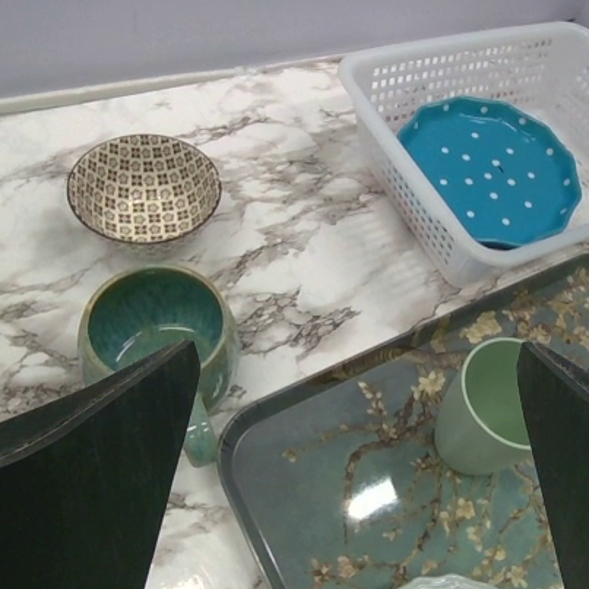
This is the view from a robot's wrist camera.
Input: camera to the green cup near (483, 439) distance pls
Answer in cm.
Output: 36
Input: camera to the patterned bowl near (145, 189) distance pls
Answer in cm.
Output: 51
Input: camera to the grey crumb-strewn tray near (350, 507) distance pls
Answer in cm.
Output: 41
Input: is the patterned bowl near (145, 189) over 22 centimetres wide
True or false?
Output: false
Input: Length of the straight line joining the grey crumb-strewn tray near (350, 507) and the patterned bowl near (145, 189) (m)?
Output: 0.32
